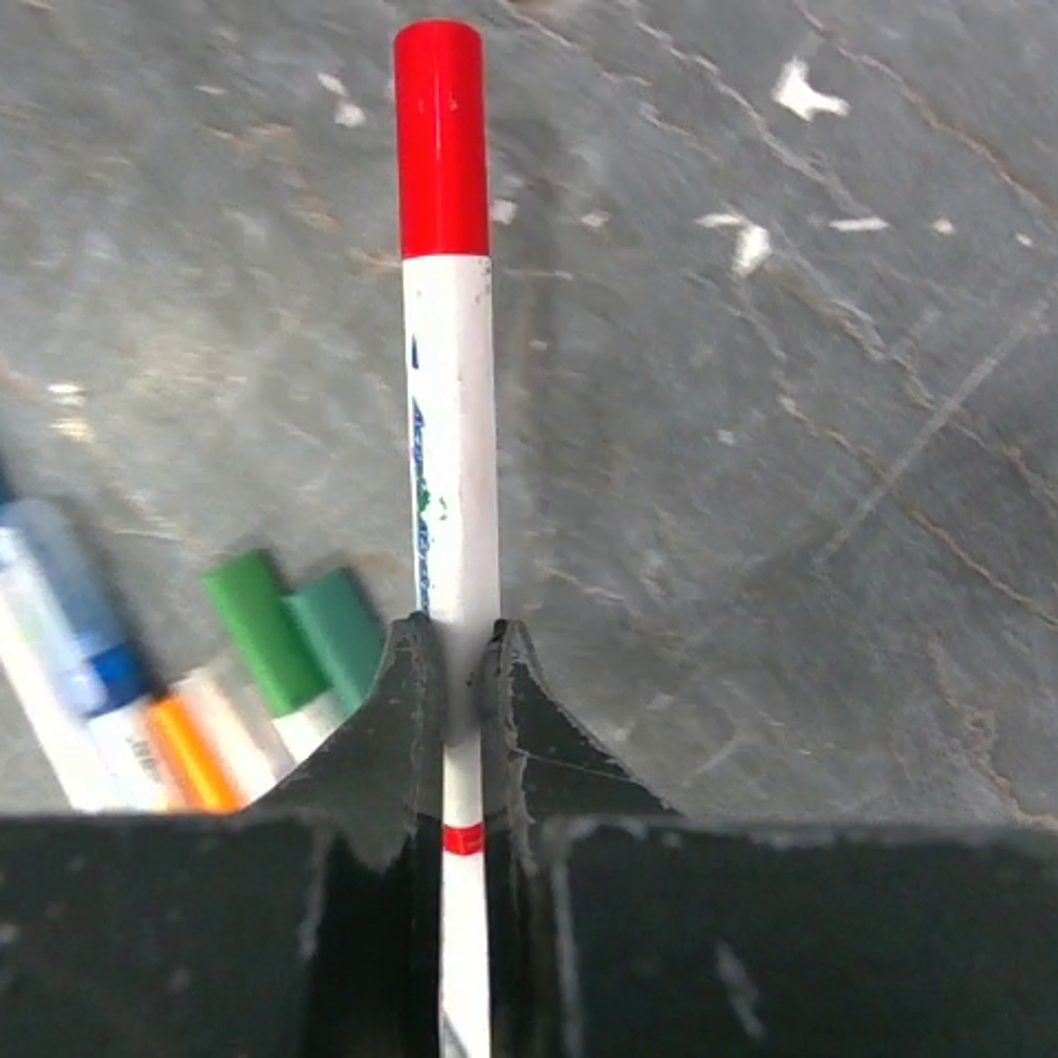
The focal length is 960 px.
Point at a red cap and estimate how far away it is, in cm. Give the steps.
Pixel: (435, 232)
Opposite edges: (397, 139), (483, 136)
Size in pixels = sqrt((483 - 397)^2 + (139 - 136)^2) = 86 px
Actual size ≈ 1.2 cm
Distance from the camera = focal length * actual size / size in pixels = 960 * 1.2 / 86 = 13.4 cm
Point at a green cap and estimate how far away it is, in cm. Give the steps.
Pixel: (331, 616)
Opposite edges: (315, 656), (377, 622)
Size in pixels = sqrt((377 - 315)^2 + (656 - 622)^2) = 71 px
Actual size ≈ 1.3 cm
Distance from the camera = focal length * actual size / size in pixels = 960 * 1.3 / 71 = 17.6 cm
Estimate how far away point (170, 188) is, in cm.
17.1
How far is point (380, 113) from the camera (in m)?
0.163
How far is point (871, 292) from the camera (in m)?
0.157
